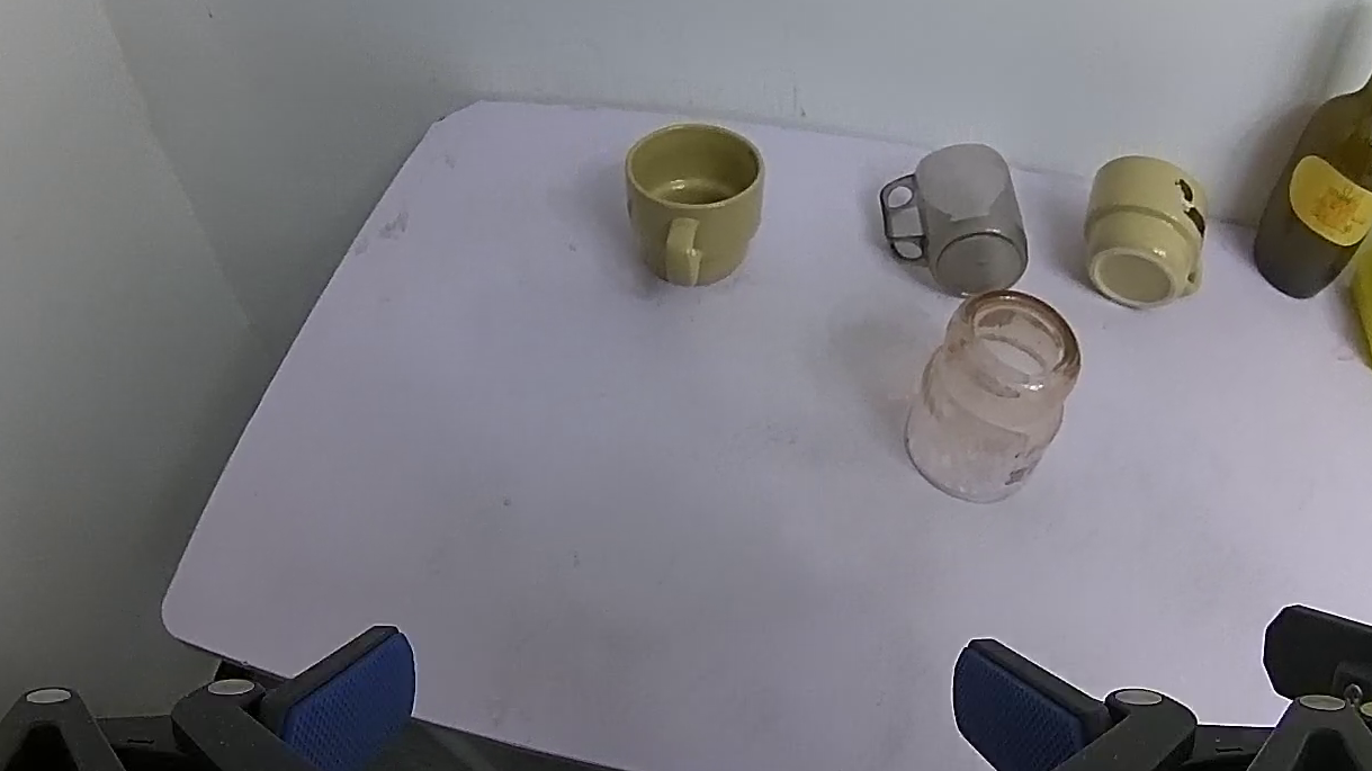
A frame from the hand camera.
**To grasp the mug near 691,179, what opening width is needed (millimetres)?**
approx. 79 millimetres

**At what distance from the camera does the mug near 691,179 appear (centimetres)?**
approx. 54.9 centimetres

